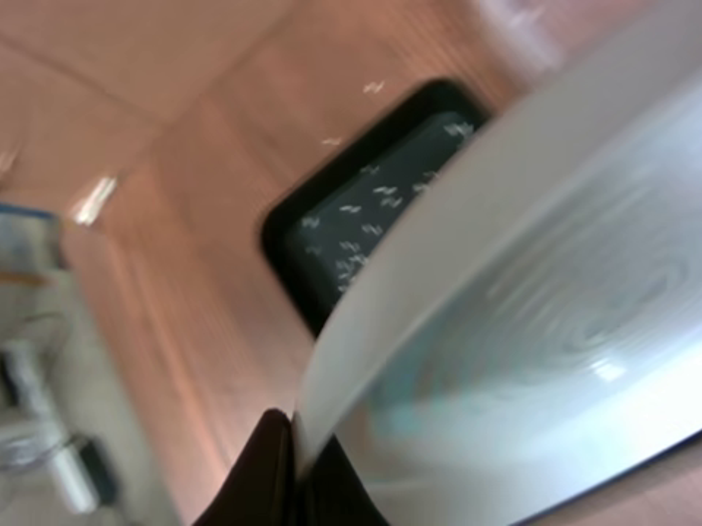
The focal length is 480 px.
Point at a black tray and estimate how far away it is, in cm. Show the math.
Pixel: (332, 218)
Edges: (284, 284), (445, 80)
Span in the image = √((445 - 284)² + (284 - 80)²) = 260 px
Physical span ≈ 19.9 cm
Distance from the camera = focal length · physical span / span in the image = 480 · 19.9 / 260 = 36.7 cm
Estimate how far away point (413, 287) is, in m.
0.063
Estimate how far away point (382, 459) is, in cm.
13.3
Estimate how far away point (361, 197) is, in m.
0.374
